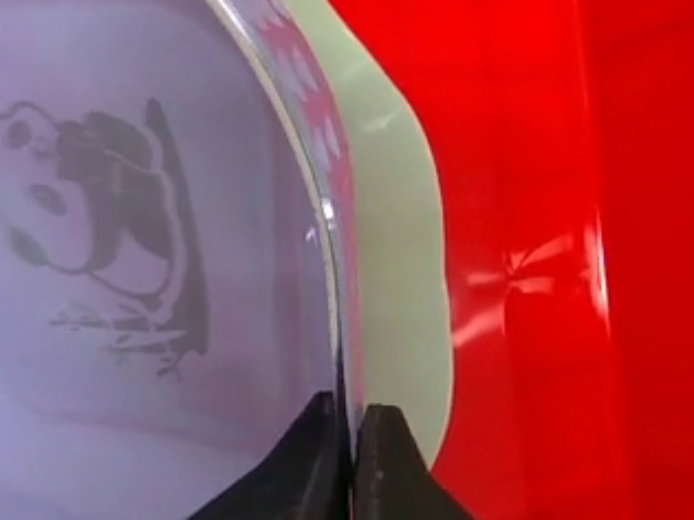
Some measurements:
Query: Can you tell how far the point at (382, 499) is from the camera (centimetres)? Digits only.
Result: 9.6
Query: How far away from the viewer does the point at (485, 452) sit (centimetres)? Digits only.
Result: 33.0
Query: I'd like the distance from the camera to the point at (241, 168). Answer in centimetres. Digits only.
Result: 14.6
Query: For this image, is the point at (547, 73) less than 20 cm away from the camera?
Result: No.
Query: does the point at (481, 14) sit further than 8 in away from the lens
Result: Yes.
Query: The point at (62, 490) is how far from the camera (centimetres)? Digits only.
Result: 17.5
